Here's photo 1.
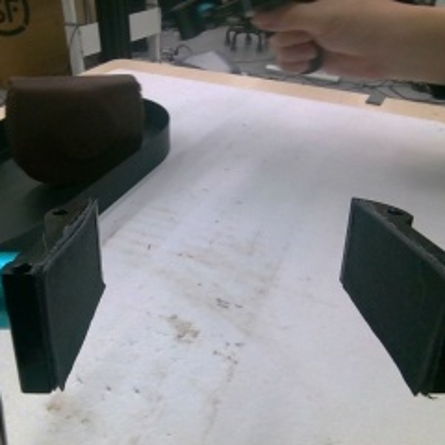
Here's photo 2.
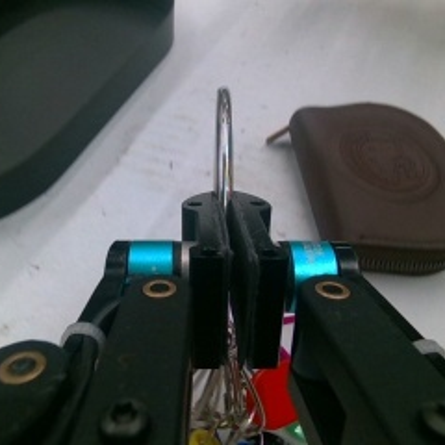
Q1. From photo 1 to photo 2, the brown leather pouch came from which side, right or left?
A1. left

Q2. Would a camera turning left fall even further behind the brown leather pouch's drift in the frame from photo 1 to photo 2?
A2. yes

